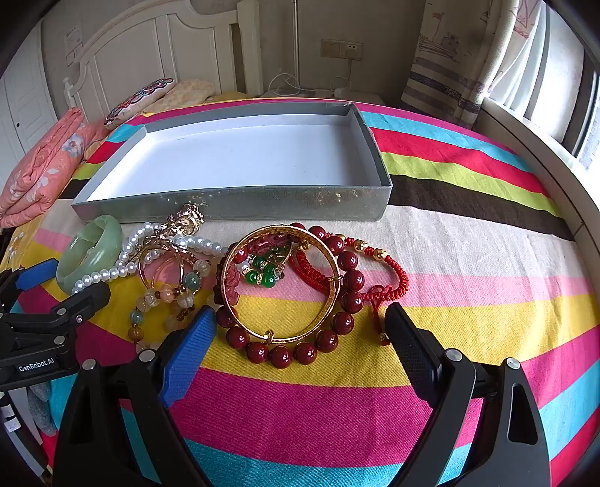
<question>What depth would a depth sensor at the camera report for the point at (430, 181)?</question>
<answer>About 192 millimetres from the camera.</answer>
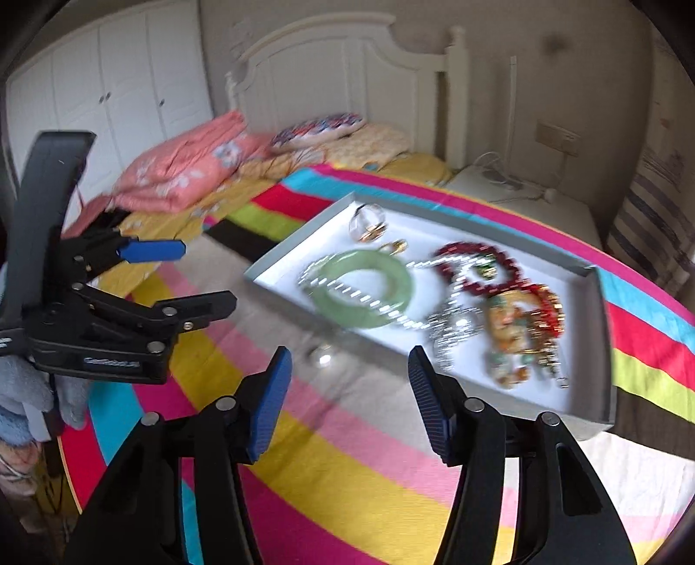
<question>What depth would a depth sensor at the camera report for the point at (502, 162)?</question>
<answer>About 751 millimetres from the camera.</answer>
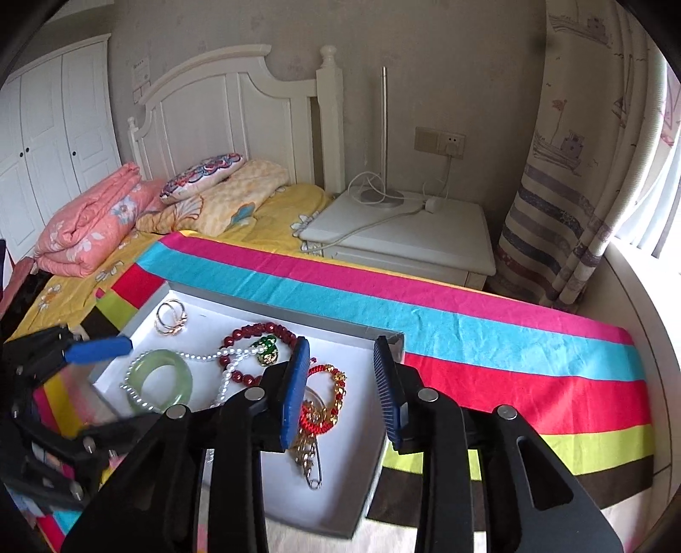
<question>What depth would a depth sensor at the camera report for the point at (222, 356)?</question>
<answer>About 222 millimetres from the camera.</answer>
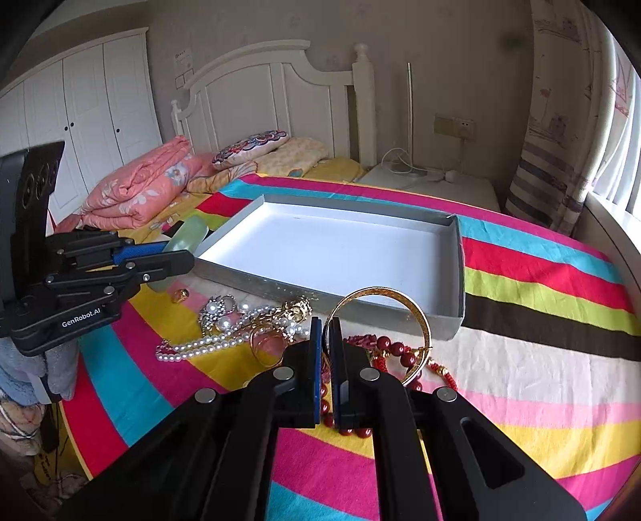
<question>What depth would a depth sensor at the camera report for the point at (334, 435)?</question>
<answer>About 137 millimetres from the camera.</answer>
